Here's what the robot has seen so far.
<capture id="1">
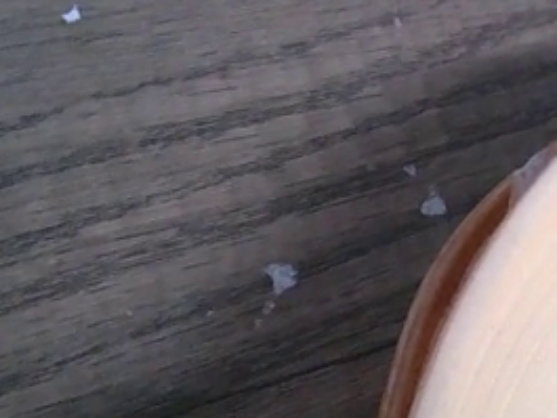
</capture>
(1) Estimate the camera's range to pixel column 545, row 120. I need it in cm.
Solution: Roughly 16.5 cm
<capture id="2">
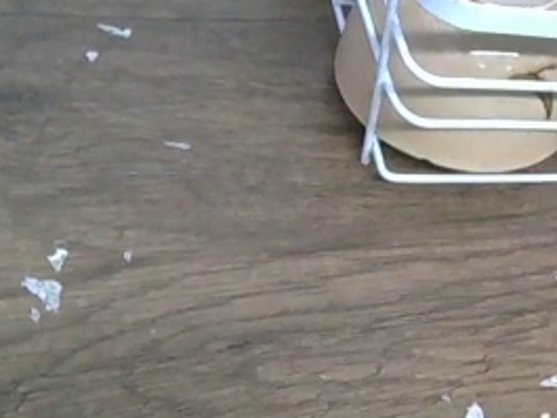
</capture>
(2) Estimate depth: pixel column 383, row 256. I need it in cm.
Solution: Roughly 33.9 cm
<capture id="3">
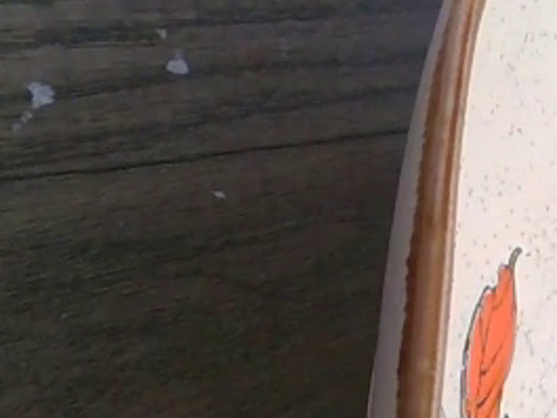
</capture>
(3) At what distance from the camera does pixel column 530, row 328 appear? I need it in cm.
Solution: Roughly 11.5 cm
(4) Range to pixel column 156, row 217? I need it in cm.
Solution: Roughly 18.0 cm
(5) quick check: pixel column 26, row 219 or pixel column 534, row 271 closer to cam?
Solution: Pixel column 534, row 271
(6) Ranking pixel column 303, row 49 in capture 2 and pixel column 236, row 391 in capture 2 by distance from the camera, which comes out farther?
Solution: Pixel column 303, row 49 in capture 2
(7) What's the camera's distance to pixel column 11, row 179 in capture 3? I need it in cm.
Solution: Roughly 16.5 cm
